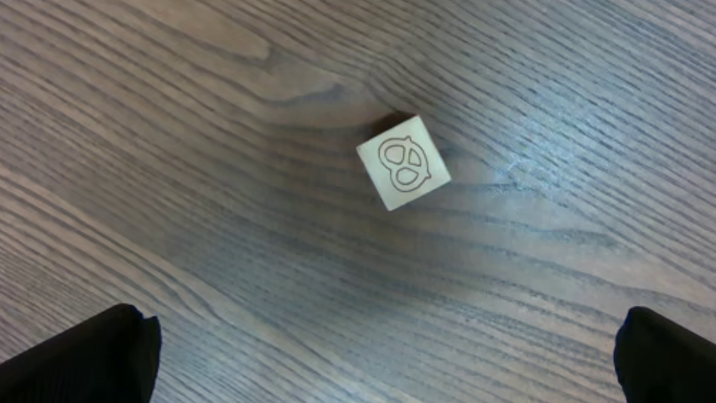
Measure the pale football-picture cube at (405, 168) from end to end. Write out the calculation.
Real span: about 2.9 cm
Edges: (387, 131), (419, 195)
Apparent span = sqrt((419 - 387)^2 + (195 - 131)^2) = 72 px
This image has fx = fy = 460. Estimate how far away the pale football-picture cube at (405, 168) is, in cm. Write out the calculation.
Distance from the camera = focal length * real span / apparent span = 460 * 2.9 / 72 = 18.5 cm
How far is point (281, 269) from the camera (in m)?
0.232
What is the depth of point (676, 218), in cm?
21.2
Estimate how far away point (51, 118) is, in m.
0.234
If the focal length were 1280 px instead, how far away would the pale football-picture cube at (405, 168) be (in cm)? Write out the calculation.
Distance from the camera = focal length * real span / apparent span = 1280 * 2.9 / 72 = 51.6 cm
